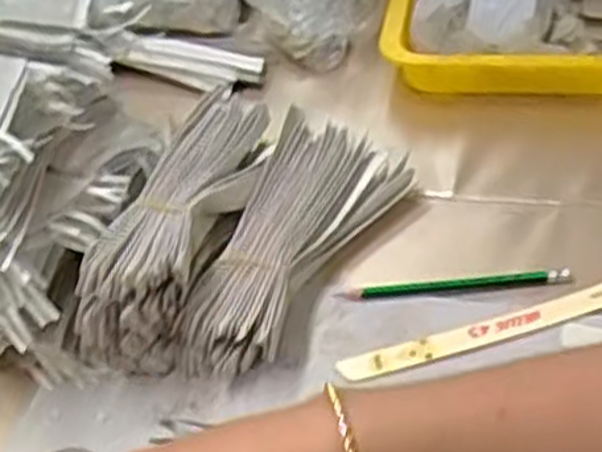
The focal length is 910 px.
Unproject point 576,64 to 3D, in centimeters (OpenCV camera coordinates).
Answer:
(21.0, -12.3, 69.9)

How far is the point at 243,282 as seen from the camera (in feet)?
1.77

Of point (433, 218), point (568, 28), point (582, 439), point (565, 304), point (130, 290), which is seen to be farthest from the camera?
point (568, 28)

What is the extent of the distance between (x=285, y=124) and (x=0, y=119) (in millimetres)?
226

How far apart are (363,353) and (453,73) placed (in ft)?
0.90

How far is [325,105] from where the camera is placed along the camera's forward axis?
78.8 cm

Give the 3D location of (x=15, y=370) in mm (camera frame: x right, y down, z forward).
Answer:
(-177, 90, 566)

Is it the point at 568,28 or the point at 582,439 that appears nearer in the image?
the point at 582,439

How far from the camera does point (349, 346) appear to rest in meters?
0.55

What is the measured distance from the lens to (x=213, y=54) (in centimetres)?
77.4

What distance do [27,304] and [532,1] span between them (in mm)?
458

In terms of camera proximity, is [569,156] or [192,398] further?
[569,156]

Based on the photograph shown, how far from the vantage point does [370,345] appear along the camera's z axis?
55.5cm

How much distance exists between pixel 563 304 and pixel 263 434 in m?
0.26

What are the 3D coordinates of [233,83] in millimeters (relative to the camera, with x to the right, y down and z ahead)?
(-58, -121, 777)

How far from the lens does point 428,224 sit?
2.034ft

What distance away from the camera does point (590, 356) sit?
1.249 feet

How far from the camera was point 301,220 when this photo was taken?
23.35 inches

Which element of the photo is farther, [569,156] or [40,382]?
[569,156]

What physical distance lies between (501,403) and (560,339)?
192 millimetres

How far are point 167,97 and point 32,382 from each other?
1.012 feet

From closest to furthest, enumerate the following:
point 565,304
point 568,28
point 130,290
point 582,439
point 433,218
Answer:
1. point 582,439
2. point 130,290
3. point 565,304
4. point 433,218
5. point 568,28

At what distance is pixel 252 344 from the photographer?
52.4 centimetres
